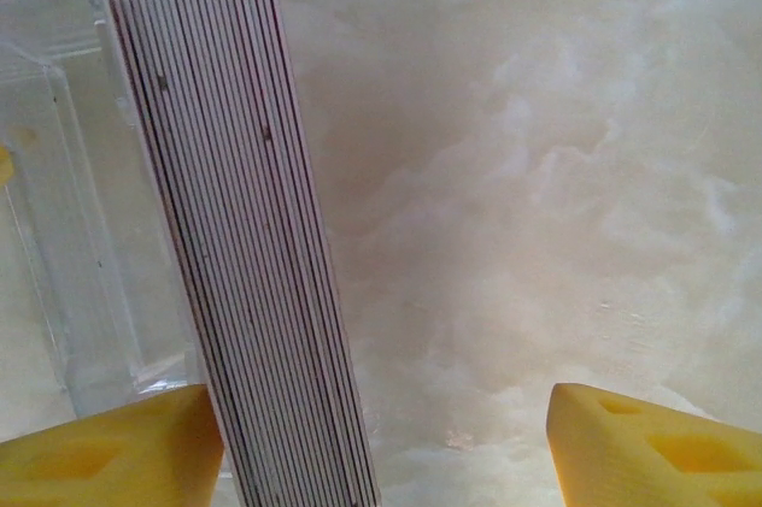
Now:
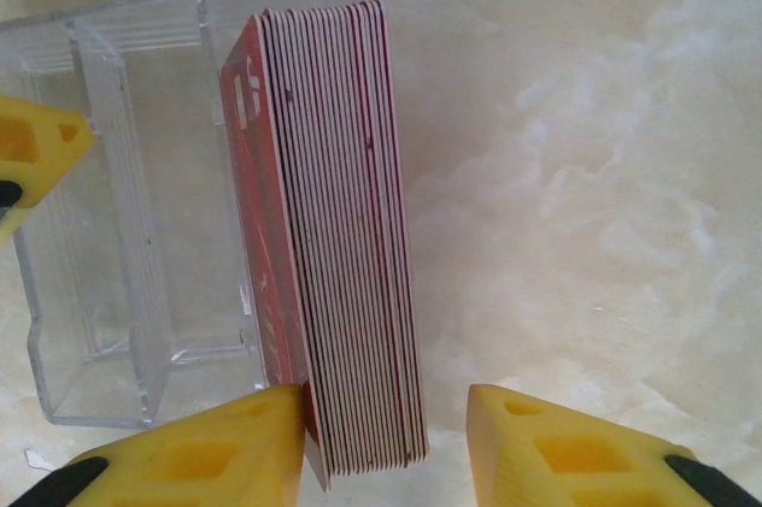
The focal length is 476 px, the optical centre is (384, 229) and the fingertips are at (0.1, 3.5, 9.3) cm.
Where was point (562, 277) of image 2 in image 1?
[561, 273]
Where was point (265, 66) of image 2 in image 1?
[130, 49]
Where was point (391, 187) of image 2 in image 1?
[298, 183]
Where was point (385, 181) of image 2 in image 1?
[290, 177]
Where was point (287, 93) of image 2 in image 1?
[160, 79]
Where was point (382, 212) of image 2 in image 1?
[291, 214]
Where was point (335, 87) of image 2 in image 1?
[218, 66]
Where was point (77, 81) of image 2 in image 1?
[9, 95]
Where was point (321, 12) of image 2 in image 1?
out of view
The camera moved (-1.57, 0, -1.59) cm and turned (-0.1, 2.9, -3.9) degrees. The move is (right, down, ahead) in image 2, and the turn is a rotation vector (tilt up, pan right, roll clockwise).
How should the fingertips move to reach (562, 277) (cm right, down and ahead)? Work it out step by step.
Match in image 1: (561, 273)
Lens distortion: small
With the camera's turn undone = (561, 273) rotated by (0.1, -2.9, 3.9) degrees = (531, 282)
Disparity in x = 531 - 562 = -31 px
Pixels from centre = 531 - 384 = 147 px
Depth = (focal length * move right - pixels from centre * move ahead) / disparity = (476 * (-1.57) - 147 * (-1.59)) / (-31) = (-747.32 - (-233.73)) / (-31) = -513.59 / (-31) = 16.6 cm
Right of the camera = (x - centre x) * depth / focal length = (562 - 384) * 16.6 / 476 = 6.2 cm
Down from the camera = (y - centre y) * depth / focal length = (277 - 229) * 16.6 / 476 = 1.7 cm
Offset = (right, down, depth) - fingertips = (6.2, 1.7, 16.6) - (0.1, 3.5, 9.3) = (6.1, -1.8, 7.3) cm
Is that point where the fingertips would close? no
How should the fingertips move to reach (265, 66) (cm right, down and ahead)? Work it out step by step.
Match in image 1: (130, 49)
Lens distortion: small
With the camera's turn undone = (130, 49) rotated by (0.1, -2.9, 3.9) degrees = (111, 25)
Disparity in x = 111 - 265 = -154 px
Pixels from centre = 111 - 384 = -273 px
Depth = (focal length * move right - pixels from centre * move ahead) / disparity = (476 * (-1.57) - (-273) * (-1.59)) / (-154) = (-747.32 - 434.07) / (-154) = -1181.39 / (-154) = 7.7 cm
Right of the camera = (x - centre x) * depth / focal length = (265 - 384) * 7.7 / 476 = -1.9 cm
Down from the camera = (y - centre y) * depth / focal length = (66 - 229) * 7.7 / 476 = -2.6 cm
Offset = (right, down, depth) - fingertips = (-1.9, -2.6, 7.7) - (0.1, 3.5, 9.3) = (-2.0, -6.1, -1.6) cm
Is that point where the fingertips would close? no
